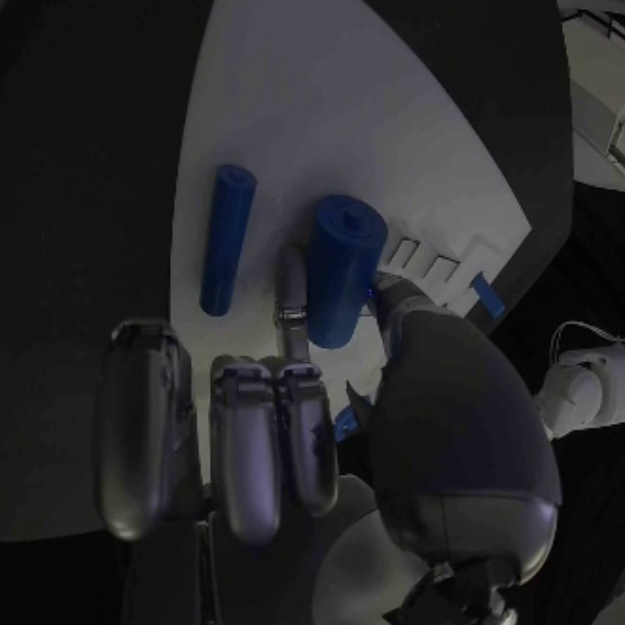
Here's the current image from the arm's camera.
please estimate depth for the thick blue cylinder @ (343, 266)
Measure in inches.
Roughly 4 in
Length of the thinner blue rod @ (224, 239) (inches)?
Roughly 2 in
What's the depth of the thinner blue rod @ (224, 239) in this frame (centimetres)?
Roughly 8 cm
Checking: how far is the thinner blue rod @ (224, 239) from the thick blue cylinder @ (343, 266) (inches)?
Roughly 2 in
